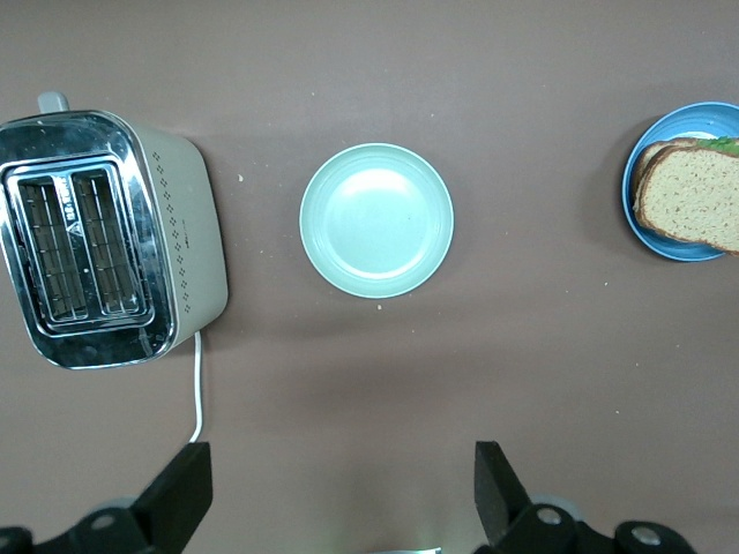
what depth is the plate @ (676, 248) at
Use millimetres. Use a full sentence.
Measured from the camera, the plate @ (676, 248) is 595 mm away.
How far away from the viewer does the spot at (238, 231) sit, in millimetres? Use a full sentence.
In camera coordinates, the spot at (238, 231) has a depth of 606 mm.
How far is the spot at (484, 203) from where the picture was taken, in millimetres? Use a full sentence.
The spot at (484, 203) has a depth from the camera of 597 mm.
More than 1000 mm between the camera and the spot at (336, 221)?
no
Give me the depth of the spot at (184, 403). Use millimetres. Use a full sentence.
The spot at (184, 403) is at a depth of 649 mm.
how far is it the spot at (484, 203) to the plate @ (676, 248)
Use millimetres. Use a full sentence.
The Euclidean distance from the spot at (484, 203) to the plate @ (676, 248) measures 265 mm.
